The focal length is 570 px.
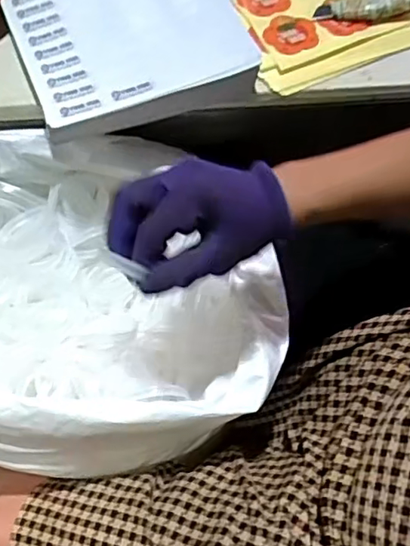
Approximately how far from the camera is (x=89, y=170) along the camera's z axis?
0.598 metres

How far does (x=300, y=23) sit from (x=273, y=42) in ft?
0.130

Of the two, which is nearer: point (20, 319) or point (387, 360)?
point (387, 360)

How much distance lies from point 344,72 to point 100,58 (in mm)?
285

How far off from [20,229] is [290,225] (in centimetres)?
31.1

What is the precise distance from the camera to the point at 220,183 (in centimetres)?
38.9

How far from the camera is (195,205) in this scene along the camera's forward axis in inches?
14.98

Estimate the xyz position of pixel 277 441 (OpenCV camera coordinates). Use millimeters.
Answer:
(83, 194, 643)

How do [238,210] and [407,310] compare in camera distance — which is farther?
[407,310]

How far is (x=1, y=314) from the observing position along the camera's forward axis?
1.815 ft

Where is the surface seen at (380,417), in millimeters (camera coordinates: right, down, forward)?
(137, 113, 437)

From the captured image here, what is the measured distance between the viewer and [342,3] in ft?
1.958

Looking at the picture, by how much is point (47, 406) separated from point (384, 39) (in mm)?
478

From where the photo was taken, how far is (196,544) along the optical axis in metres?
0.476

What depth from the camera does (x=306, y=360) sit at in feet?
1.941

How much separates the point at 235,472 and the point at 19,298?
0.274 metres

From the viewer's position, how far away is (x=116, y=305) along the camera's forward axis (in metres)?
0.599

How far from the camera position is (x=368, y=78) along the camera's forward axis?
1.881 feet

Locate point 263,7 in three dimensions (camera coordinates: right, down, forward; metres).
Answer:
(0.060, -0.271, 0.602)

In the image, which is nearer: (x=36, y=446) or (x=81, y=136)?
(x=36, y=446)

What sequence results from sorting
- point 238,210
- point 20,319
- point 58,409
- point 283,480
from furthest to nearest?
point 20,319 → point 283,480 → point 58,409 → point 238,210

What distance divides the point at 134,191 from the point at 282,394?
33.1cm

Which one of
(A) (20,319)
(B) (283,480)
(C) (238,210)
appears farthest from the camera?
(A) (20,319)
